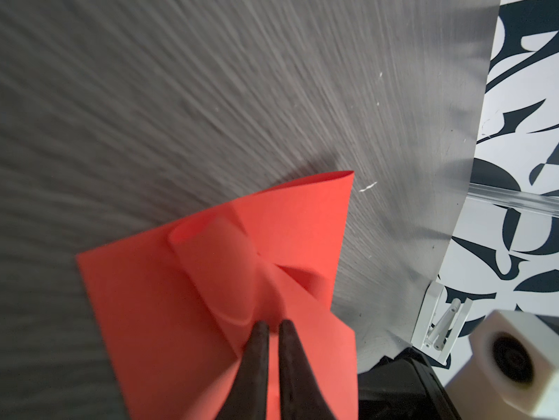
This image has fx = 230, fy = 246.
| the spot at pixel 231,131-the spot at pixel 411,185 closer to camera | The spot at pixel 231,131. |
| lens-to-spot at pixel 473,404 distance | 14 centimetres. |
| more distant of the spot at pixel 516,165 / the spot at pixel 284,121 | The spot at pixel 516,165. |
